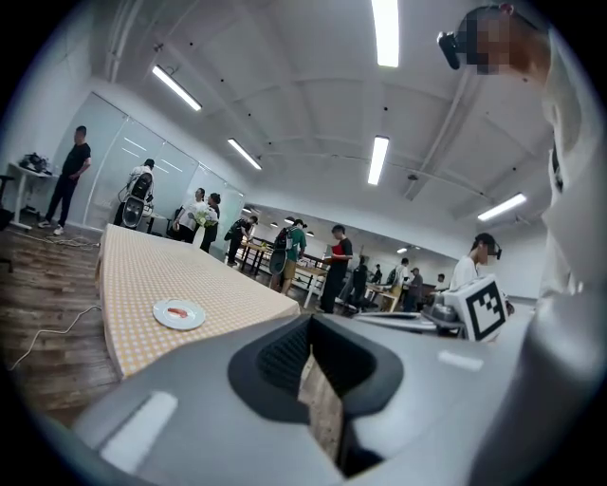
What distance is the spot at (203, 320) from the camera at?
0.33 meters
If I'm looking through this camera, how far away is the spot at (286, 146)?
3.70 meters
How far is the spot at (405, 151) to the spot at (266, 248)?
4.03 meters
